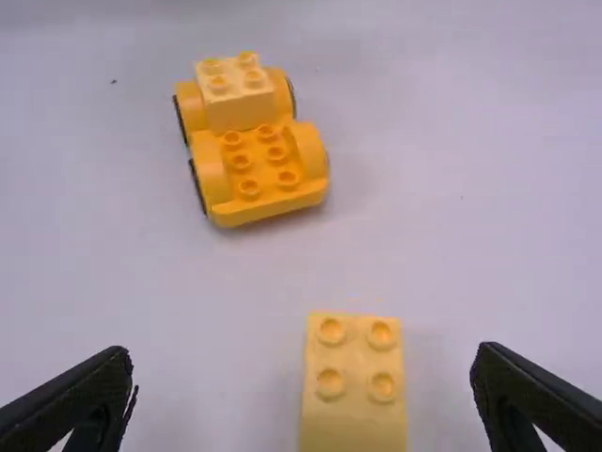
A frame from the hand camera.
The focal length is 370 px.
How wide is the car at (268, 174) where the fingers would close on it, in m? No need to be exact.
0.05 m.
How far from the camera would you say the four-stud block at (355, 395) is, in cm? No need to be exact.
11 cm.
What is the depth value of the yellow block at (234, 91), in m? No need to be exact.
0.17 m.
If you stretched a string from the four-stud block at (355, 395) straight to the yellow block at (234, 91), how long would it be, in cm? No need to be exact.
14 cm.
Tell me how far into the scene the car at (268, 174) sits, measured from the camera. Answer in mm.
165 mm.
